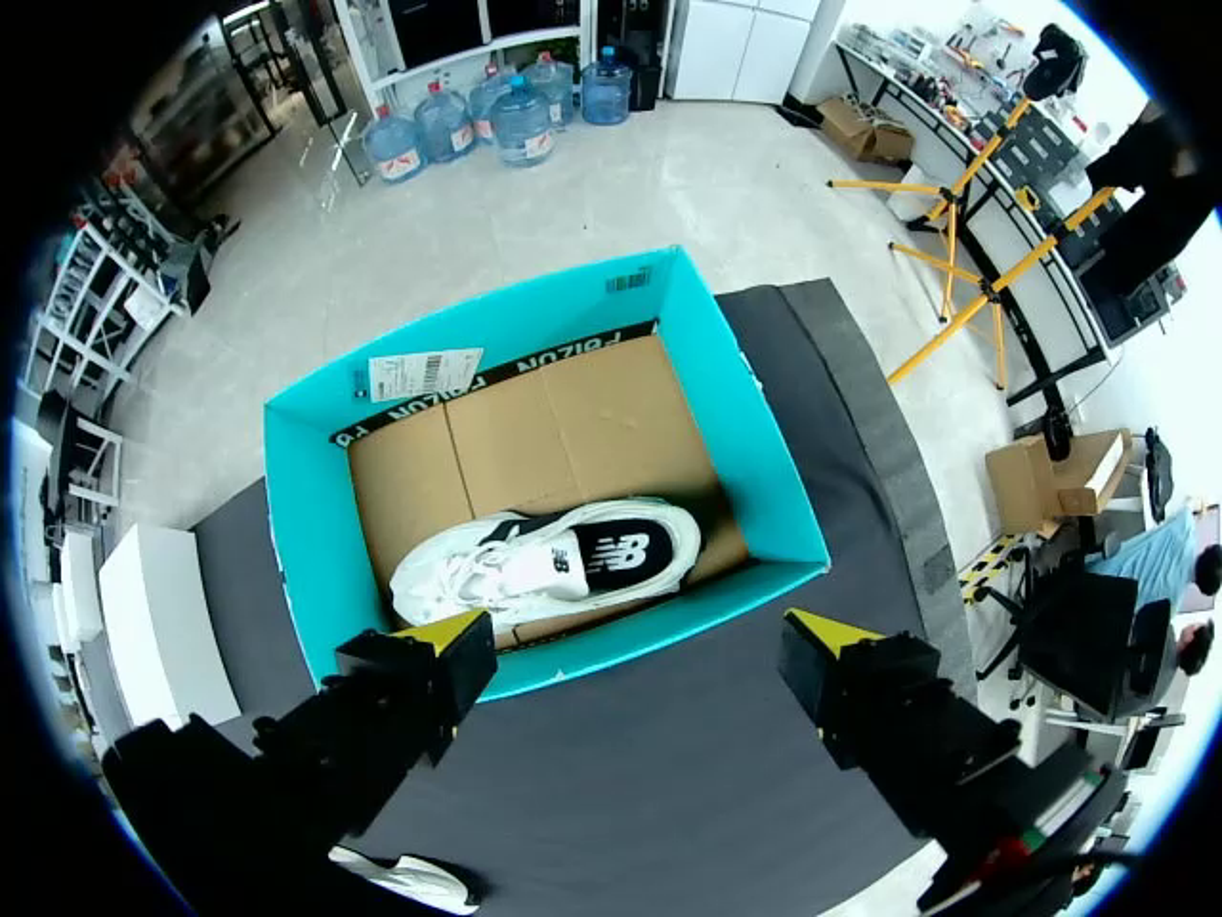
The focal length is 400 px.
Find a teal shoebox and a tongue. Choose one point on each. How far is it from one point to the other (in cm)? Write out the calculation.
Teal shoebox: pixel (485, 342), depth ~ 33.4 cm
Tongue: pixel (548, 568), depth ~ 29.4 cm
Difference across the image ~ 20.3 cm
Depth difference = 33.4 - 29.4 = 4.0 cm
Total distance = sqrt(difference across the image**2 + depth difference**2) = sqrt(20.3**2 + 4.0**2) = 20.7 cm
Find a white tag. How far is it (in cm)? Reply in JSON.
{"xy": [443, 371], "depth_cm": 34.6}
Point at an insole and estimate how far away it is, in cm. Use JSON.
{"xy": [625, 553], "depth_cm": 34.5}
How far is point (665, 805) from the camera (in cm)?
33.7
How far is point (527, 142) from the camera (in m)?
1.320
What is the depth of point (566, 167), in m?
1.493
